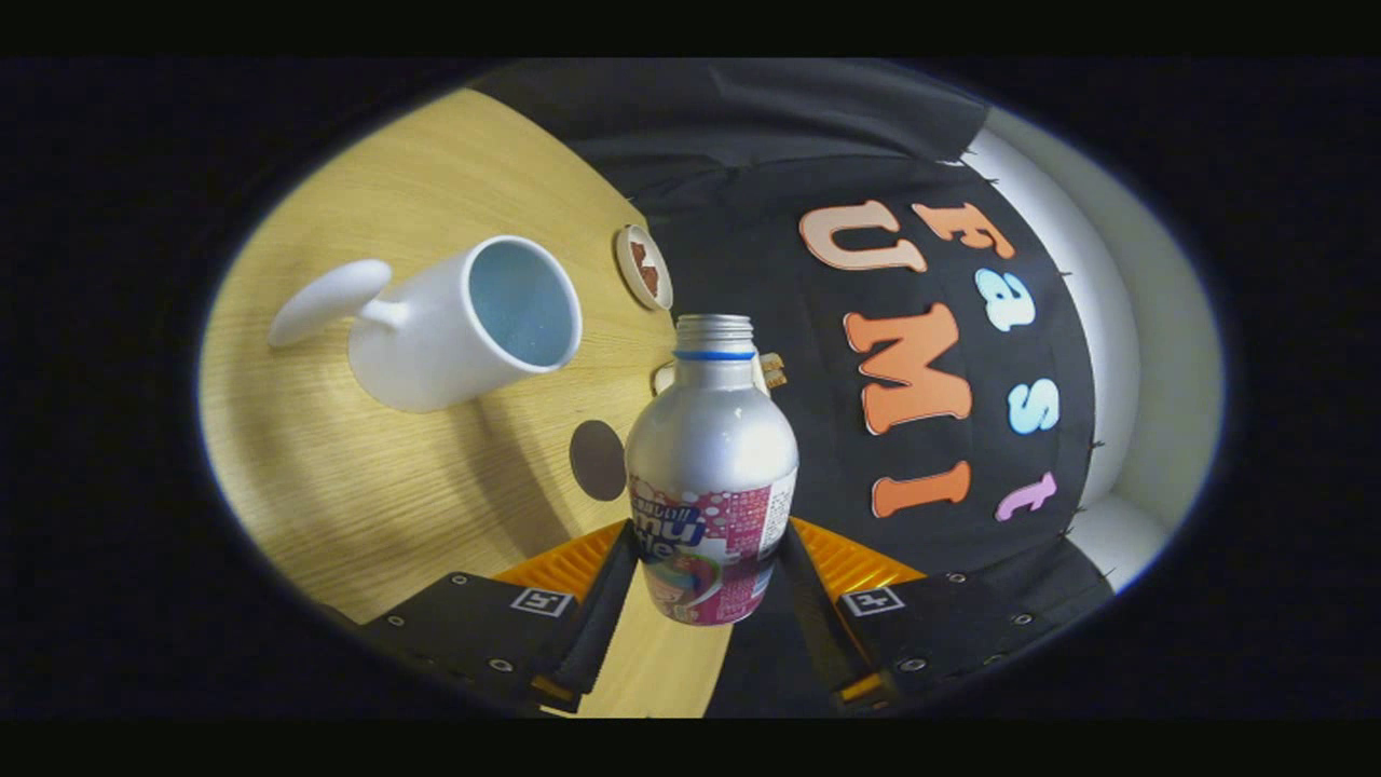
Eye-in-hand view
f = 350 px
Q: How much distance separates the camera from the white cup at (472, 327), in centimeters? Number only.
A: 9.9
Q: Compared to 4.4 cm, is the bottle at (712, 460) wider? (yes/no)
A: yes
Q: How far is the bottle at (712, 460) from me, looking through this camera, in centimeters? Number only.
A: 10.6
